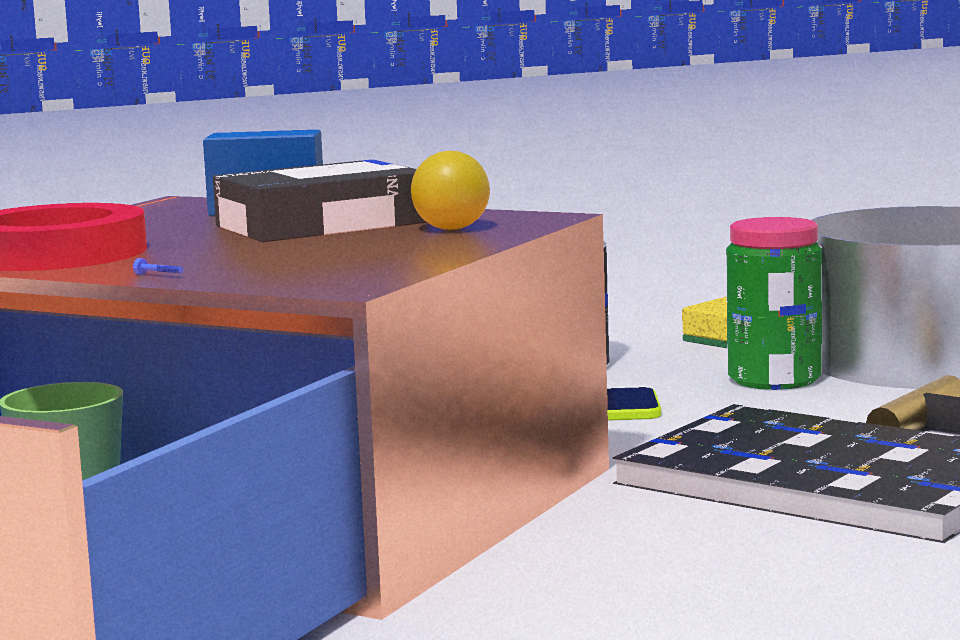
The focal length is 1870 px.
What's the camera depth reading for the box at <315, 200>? 120.8 centimeters.
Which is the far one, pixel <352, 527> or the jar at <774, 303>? The jar at <774, 303>.
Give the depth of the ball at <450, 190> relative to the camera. 118.7 centimeters.
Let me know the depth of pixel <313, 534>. 98.8 centimeters.
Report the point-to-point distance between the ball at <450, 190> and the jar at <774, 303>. 38.2 centimeters.
